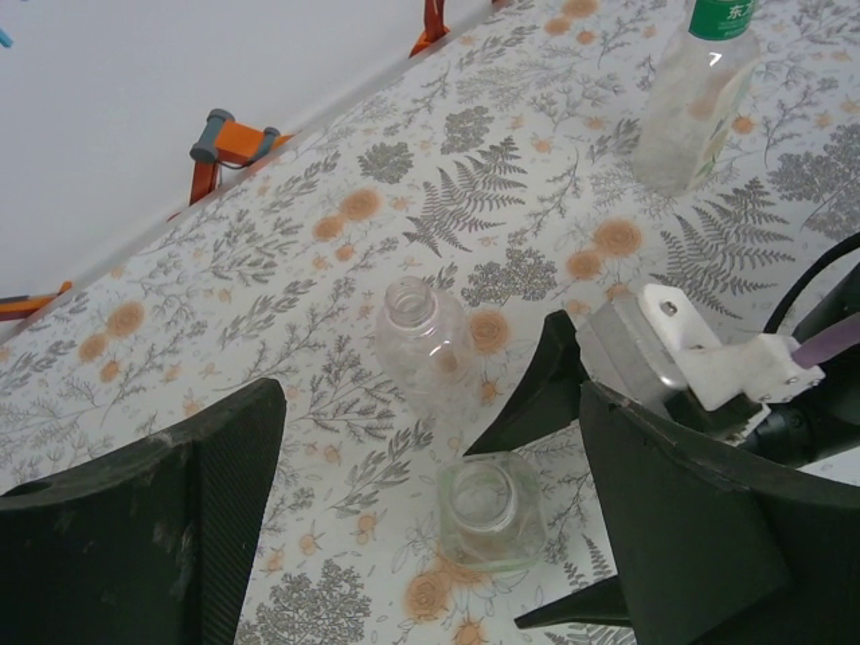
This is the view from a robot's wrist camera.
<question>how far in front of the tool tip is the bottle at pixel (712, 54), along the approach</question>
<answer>29.5 cm</answer>
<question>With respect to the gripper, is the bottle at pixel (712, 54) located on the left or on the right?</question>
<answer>right</answer>
